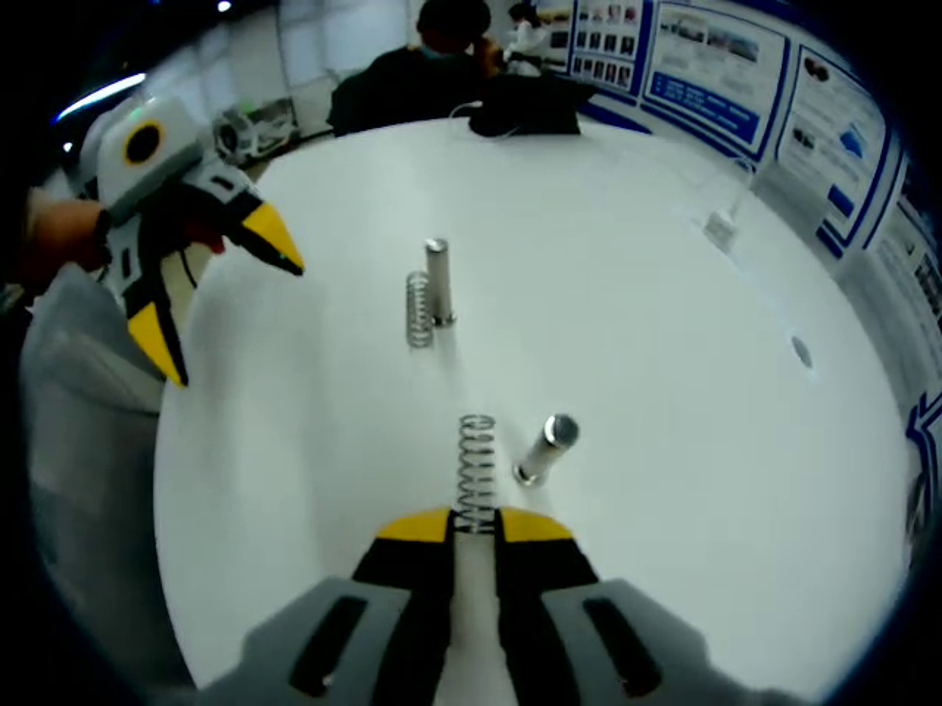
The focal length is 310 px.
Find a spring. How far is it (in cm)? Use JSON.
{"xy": [476, 430], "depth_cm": 15.1}
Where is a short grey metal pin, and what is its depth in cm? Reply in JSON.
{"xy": [436, 249], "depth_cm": 13.9}
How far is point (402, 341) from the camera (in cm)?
18.0
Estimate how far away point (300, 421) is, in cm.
15.0
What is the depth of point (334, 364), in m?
0.170
